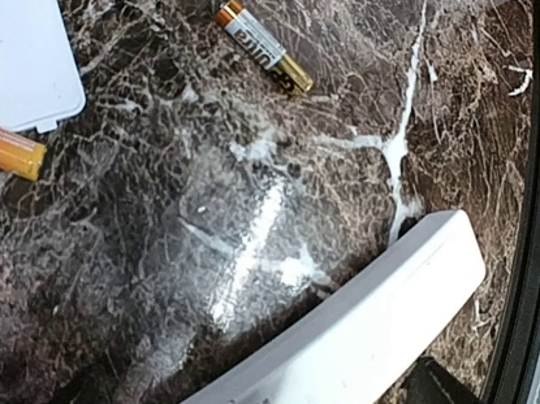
Using only one horizontal arrow key, which one, right or left, walks a crosshair from the copper-grey battery located at (233, 18) onto the orange battery located at (11, 152)?
Answer:
Left.
To check whether a tray fits between them, you run a ruler from the copper-grey battery located at (233, 18) toward the orange battery located at (11, 152). Which way in the picture does it point, left or right?
Answer:
Left.
